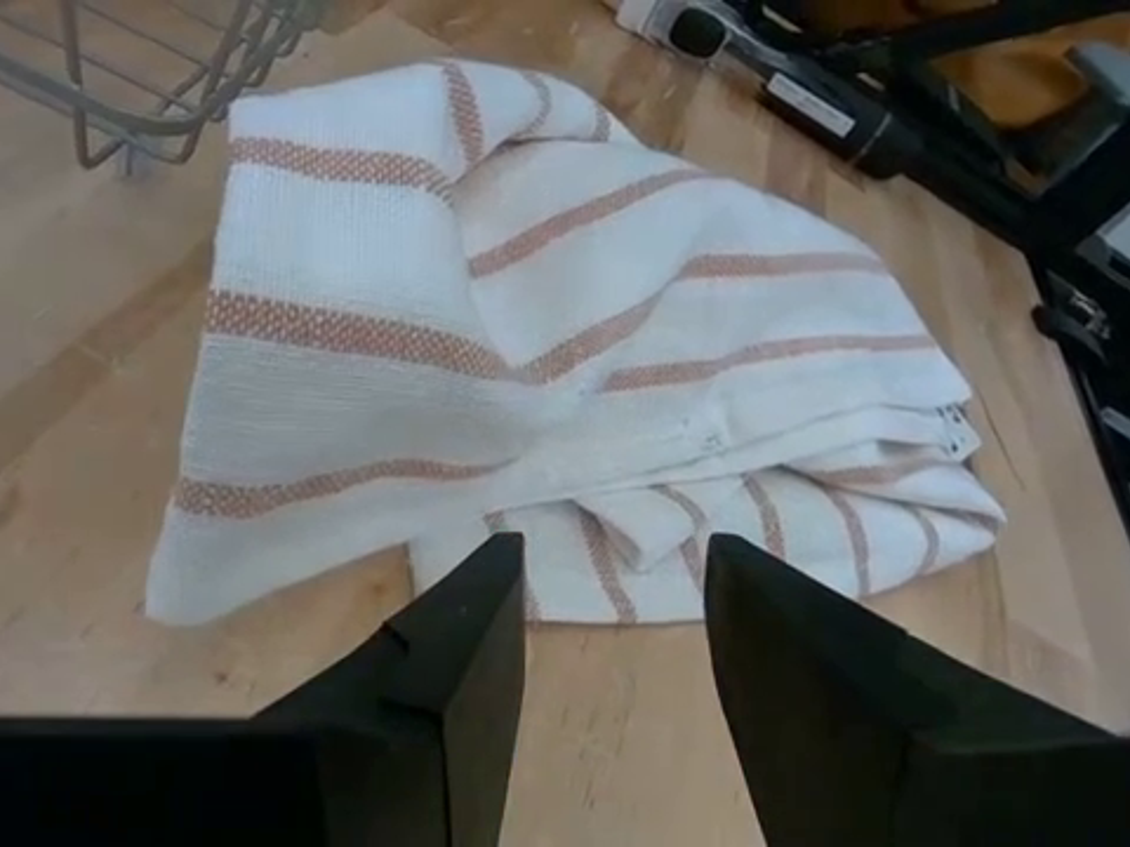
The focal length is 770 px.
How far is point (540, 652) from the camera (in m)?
0.199
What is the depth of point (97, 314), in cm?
20.3
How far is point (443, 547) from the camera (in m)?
0.199
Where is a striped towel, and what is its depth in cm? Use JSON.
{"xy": [523, 330], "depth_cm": 17.8}
